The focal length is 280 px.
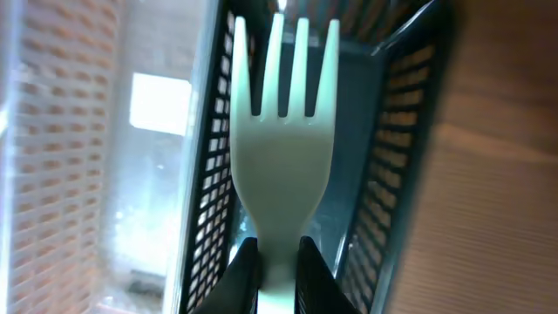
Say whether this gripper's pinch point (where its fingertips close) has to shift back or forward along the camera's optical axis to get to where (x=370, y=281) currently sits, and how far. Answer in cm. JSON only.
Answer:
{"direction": "forward", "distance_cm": 7.4}

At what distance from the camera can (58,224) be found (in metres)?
0.21

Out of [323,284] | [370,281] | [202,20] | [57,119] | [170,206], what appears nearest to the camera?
[323,284]

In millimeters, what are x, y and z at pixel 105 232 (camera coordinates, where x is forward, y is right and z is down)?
(263, -160, 72)

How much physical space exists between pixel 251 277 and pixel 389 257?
11.3 centimetres

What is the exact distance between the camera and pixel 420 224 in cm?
23.6

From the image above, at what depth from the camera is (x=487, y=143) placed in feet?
0.73

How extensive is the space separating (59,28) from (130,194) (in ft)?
0.46

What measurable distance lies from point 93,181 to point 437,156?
28.8 centimetres

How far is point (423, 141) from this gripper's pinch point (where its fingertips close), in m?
0.10

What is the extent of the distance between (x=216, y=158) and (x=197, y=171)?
0.03m

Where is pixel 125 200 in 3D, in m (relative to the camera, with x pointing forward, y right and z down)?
(0.257, -0.138, 0.041)

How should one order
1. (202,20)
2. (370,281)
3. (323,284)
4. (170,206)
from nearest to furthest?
(323,284), (370,281), (202,20), (170,206)

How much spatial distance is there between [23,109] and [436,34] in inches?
9.58

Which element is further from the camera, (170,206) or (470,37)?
(170,206)

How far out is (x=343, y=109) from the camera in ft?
0.73

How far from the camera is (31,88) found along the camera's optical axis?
17.4 centimetres

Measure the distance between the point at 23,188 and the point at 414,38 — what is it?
0.872 ft

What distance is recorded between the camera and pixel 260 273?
0.08 meters

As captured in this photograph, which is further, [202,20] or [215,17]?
[202,20]

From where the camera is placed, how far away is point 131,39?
0.24 meters

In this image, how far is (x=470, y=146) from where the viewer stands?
0.731 ft

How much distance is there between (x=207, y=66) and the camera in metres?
0.15

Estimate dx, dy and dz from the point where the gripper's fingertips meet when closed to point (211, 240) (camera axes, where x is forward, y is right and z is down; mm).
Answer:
(111, -47, 27)

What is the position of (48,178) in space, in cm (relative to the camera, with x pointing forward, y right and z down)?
(19.8, -16.1, 1.6)

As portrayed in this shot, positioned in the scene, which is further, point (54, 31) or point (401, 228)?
point (54, 31)

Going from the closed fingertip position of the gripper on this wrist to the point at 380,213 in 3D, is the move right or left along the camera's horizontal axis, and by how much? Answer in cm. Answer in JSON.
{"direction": "right", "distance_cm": 6.6}
